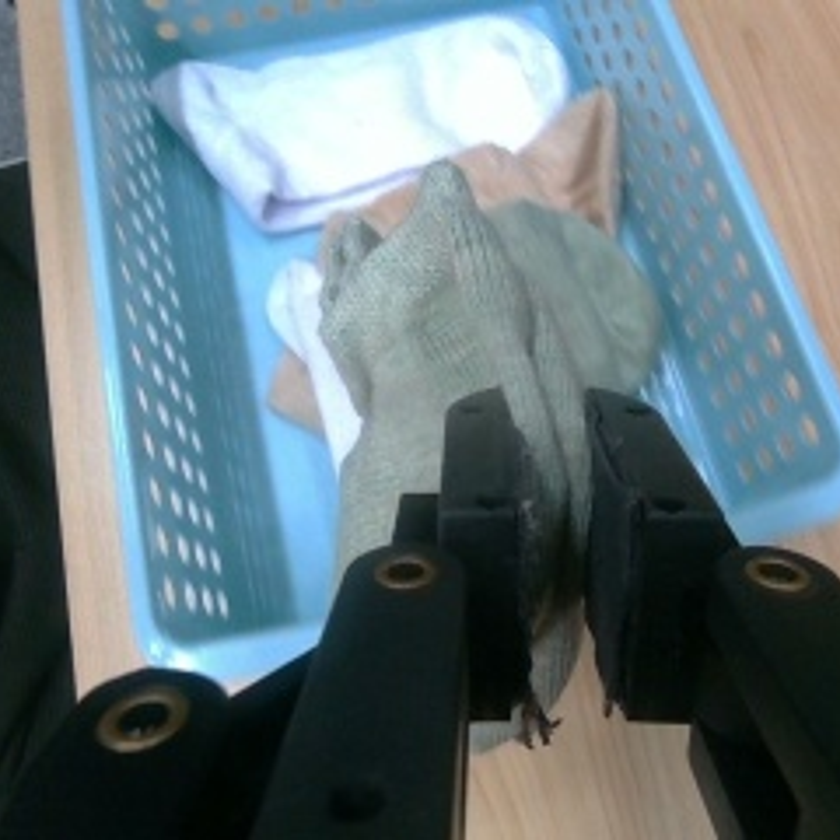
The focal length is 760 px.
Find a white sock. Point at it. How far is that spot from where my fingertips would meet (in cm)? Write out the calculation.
Where the fingertips would meet: at (530, 477), depth ≈ 11.2 cm
White sock: at (316, 131), depth ≈ 33.2 cm
Forward = object depth − fingertip depth = 33.2 − 11.2 = 22.0 cm
Right of the fingertips ≈ -7.6 cm
Down from the fingertips ≈ -13.6 cm
Total distance = √(forward² + right² + down²) = √(22.0² + (-7.6)² + (-13.6)²) = 27.0 cm
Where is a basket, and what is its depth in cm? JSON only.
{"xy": [229, 495], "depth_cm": 28.9}
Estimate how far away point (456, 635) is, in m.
0.065
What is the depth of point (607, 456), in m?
0.092
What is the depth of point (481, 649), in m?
0.080
